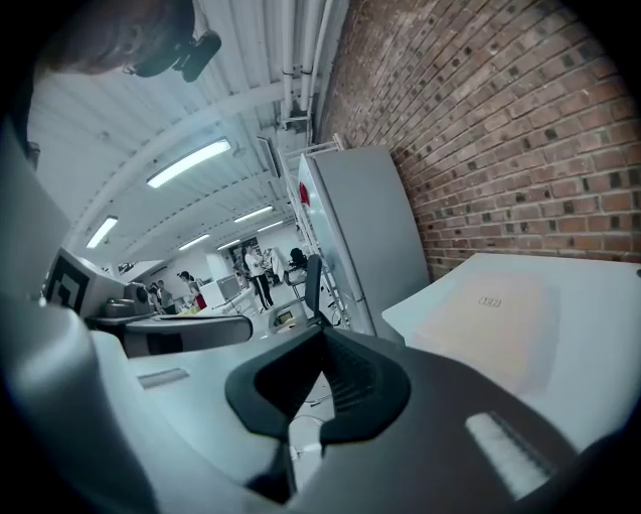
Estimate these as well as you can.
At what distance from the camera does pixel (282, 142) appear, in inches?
about 70.7 in

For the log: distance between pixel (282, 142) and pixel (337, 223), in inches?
about 74.2 in

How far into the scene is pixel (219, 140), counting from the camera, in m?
about 1.237 m

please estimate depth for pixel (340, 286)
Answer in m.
about 1.020 m

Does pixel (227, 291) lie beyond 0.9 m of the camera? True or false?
true

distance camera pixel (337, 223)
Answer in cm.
about 74.9 cm

